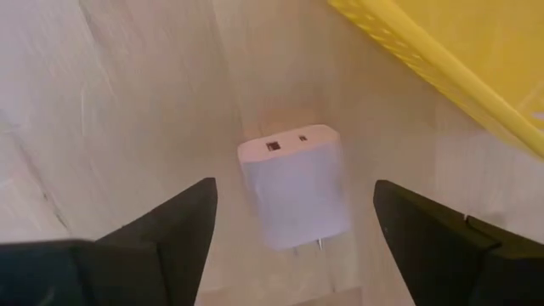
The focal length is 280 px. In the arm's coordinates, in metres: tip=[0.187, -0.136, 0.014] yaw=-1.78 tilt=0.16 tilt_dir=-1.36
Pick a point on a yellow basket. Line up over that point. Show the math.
Yellow basket: at (469, 42)
Going straight down, the gripper lands at: (295, 192)
Offset right in the image ≈ 0.086 m
Offset up in the image ≈ 0.061 m
Image right, in the arm's axes = (cos(yaw), sin(yaw)) = (cos(-1.78), sin(-1.78)) = (-0.208, -0.978)
Image up, in the arm's axes = (-sin(yaw), cos(yaw)) = (0.978, -0.208)
Move = offset right × image right + offset up × image up = 0.086 × (-0.208, -0.978) + 0.061 × (0.978, -0.208) = (0.042, -0.097) m
Target = tip + move = (0.187, -0.136) + (0.042, -0.097) = (0.229, -0.233) m
Distance to move = √(0.042² + (-0.097)²) = 0.106 m
Lined up already (within 0.02 m)? 0.106 ≥ 0.02, so no
